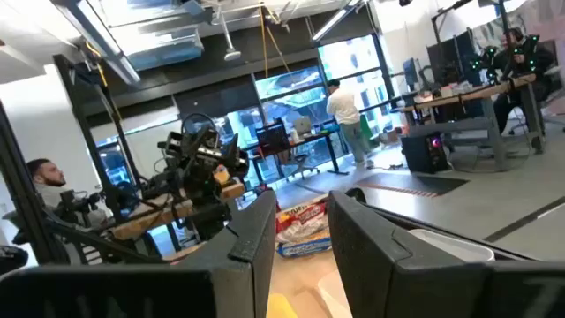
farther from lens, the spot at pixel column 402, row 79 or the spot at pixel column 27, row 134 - The spot at pixel column 402, row 79.
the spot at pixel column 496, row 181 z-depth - 2.57 m.
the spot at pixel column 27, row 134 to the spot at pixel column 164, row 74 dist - 1.86 m.
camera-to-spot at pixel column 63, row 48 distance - 3.50 m.
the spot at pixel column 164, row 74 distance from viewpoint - 4.35 m.
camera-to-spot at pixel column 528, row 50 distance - 2.94 m.
